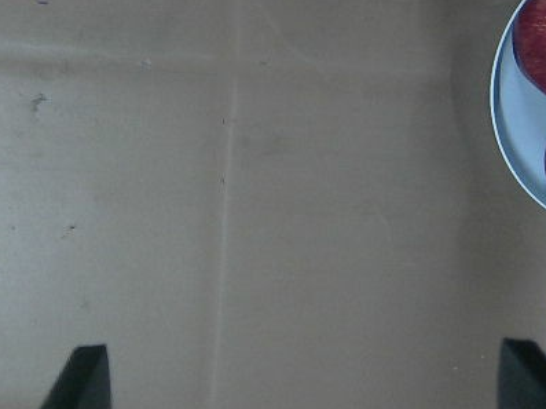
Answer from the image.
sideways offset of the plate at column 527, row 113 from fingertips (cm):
right: 16.1
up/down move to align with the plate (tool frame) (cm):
up: 4.1
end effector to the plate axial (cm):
25.4
